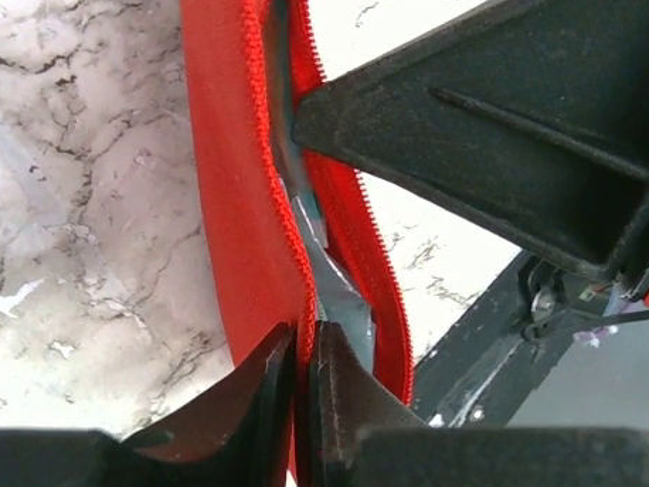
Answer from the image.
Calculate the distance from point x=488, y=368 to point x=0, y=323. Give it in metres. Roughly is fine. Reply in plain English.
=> Looks like 0.32m.
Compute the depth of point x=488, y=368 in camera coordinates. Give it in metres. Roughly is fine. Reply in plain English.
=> Depth: 0.40m.
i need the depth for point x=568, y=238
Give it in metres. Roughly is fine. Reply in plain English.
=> Point x=568, y=238 sits about 0.12m away.
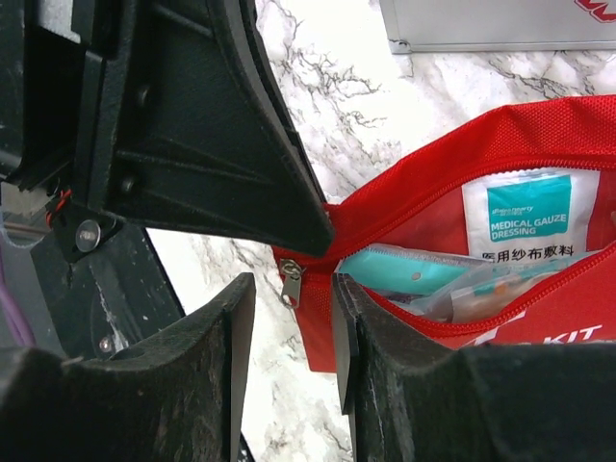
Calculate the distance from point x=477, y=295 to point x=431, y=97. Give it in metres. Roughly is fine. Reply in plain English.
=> Looks like 0.15m.
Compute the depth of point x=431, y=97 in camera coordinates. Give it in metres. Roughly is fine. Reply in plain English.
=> Depth: 0.27m.
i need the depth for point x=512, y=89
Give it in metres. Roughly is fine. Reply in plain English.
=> Point x=512, y=89 sits about 0.25m away.
